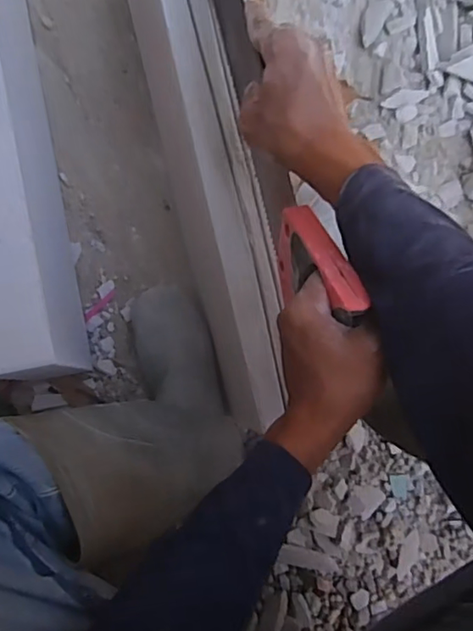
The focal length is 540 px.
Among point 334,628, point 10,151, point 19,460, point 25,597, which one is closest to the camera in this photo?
point 25,597

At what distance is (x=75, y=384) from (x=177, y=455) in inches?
7.92

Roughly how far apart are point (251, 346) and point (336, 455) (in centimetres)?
27.2

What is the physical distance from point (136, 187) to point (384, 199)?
433mm

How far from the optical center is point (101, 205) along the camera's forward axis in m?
0.728

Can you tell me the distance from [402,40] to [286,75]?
1.543 ft

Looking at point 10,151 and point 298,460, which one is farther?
point 10,151

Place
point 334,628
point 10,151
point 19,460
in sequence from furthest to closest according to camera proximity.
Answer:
point 334,628, point 10,151, point 19,460

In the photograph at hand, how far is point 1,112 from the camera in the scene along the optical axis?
0.520 metres

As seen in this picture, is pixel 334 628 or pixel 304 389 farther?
pixel 334 628

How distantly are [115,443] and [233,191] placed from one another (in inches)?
10.85

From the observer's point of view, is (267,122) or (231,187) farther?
(231,187)

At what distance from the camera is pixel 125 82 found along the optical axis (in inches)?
29.36

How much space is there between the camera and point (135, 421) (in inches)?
22.65

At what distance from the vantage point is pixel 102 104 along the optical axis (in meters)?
0.741

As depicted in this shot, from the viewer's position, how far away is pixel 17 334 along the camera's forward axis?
49.0 cm

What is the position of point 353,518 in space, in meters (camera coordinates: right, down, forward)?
(0.149, 0.270, 0.718)

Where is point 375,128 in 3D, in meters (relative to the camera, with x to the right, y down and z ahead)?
(0.178, -0.243, 0.789)

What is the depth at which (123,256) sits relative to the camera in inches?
28.48

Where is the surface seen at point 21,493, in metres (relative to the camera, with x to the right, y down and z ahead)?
(-0.166, 0.137, 0.389)

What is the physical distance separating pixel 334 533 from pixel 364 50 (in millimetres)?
645

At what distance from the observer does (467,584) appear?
0.424 metres

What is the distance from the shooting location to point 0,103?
52.1cm
